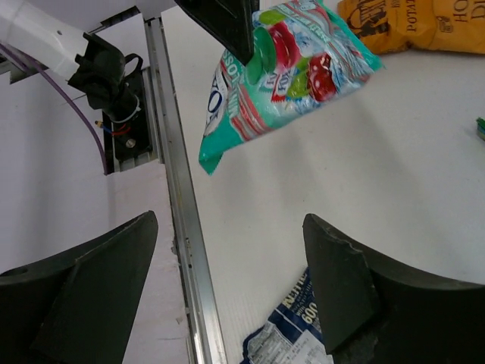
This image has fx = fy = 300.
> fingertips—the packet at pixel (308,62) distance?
The straight-line distance between the gripper tips and the packet at pixel (308,62) is 13.5 cm.
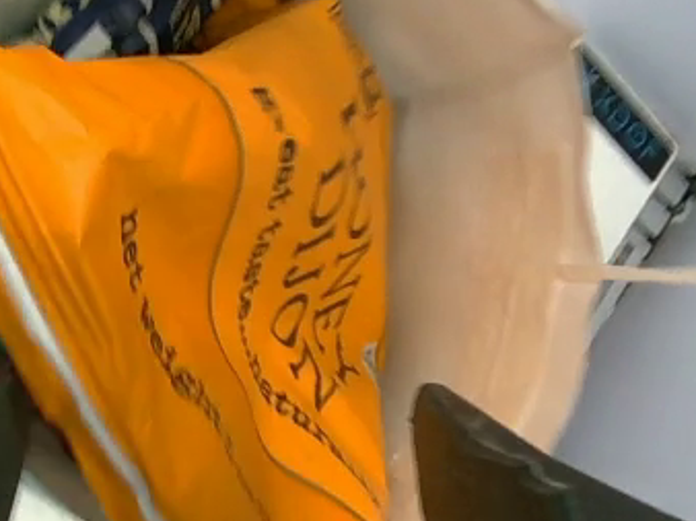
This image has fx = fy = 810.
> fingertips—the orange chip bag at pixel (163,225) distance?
The straight-line distance between the gripper tips and the orange chip bag at pixel (163,225) is 3.3 cm.
